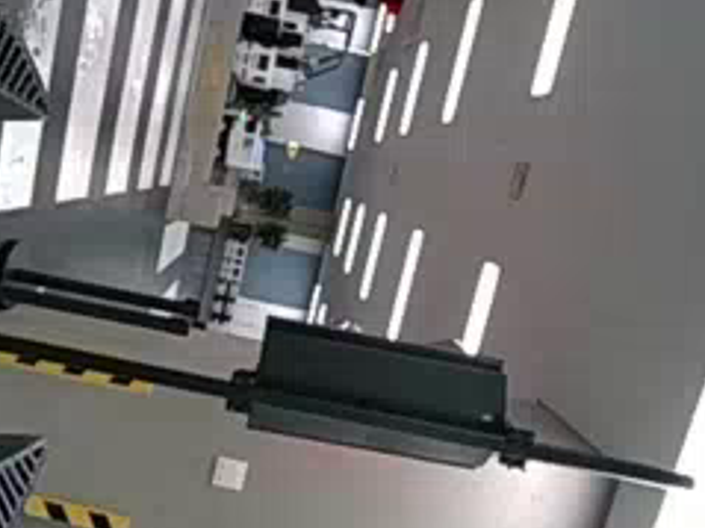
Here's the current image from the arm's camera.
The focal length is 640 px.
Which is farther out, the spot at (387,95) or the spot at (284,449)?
the spot at (387,95)
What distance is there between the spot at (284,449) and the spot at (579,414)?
1.38 m
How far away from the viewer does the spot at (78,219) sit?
3.33 m
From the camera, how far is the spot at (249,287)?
9.34 m
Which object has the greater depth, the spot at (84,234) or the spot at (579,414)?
the spot at (84,234)
